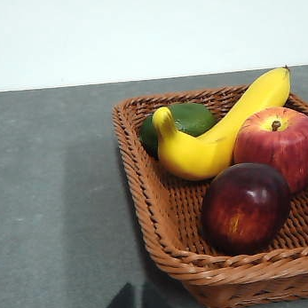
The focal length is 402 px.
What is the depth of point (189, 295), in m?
0.28
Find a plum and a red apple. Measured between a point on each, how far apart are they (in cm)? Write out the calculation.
Plum: at (245, 206), depth ≈ 26.7 cm
Red apple: at (277, 146), depth ≈ 31.8 cm
Difference across the image ≈ 6.0 cm
Depth difference = 31.8 - 26.7 = 5.1 cm
Total distance = √(difference across the image² + depth difference²) = √(6.0² + 5.1²) = 7.9 cm
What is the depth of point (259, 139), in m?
0.33
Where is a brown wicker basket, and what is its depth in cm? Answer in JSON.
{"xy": [273, 273], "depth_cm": 21.2}
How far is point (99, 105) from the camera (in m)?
0.61
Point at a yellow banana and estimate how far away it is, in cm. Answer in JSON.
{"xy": [214, 135], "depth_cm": 37.6}
